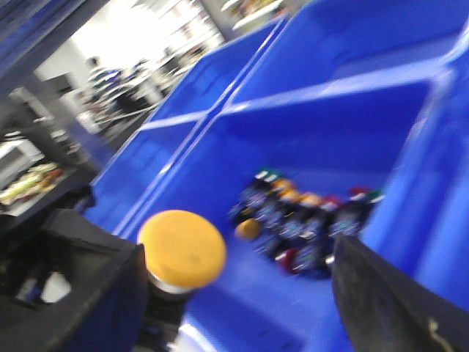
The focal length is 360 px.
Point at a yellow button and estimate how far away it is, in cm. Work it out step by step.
Location: (185, 246)
Opposite edges: (171, 210), (196, 287)
Apparent span = √((196 − 171)² + (287 − 210)²) = 81 px
Actual span ≈ 3.5 cm
Distance = focal length × actual span ÷ apparent span = 360 × 3.5 ÷ 81 = 15.6 cm
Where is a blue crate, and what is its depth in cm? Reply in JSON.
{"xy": [218, 72], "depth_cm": 113.4}
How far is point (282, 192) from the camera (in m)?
0.60
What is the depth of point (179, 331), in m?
0.19
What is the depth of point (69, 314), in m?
0.07
